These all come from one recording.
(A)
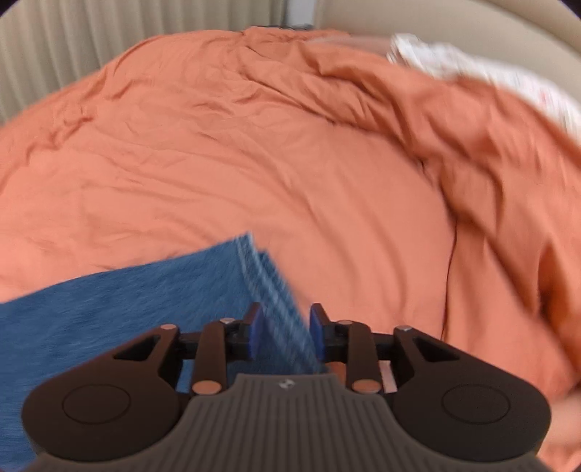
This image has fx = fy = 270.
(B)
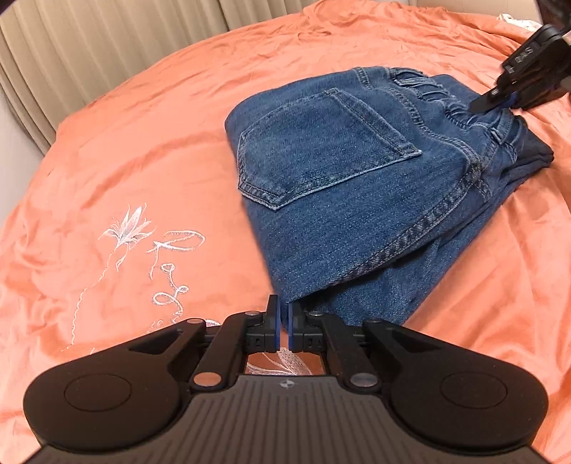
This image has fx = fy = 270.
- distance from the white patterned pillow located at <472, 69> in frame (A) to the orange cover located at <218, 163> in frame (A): 0.496 metres
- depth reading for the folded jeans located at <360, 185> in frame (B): 0.166 metres
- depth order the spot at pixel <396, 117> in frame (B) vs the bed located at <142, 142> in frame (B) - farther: The bed located at <142, 142> in frame (B)
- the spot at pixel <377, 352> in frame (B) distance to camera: 0.079 metres
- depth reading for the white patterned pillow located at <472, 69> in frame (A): 0.343 metres
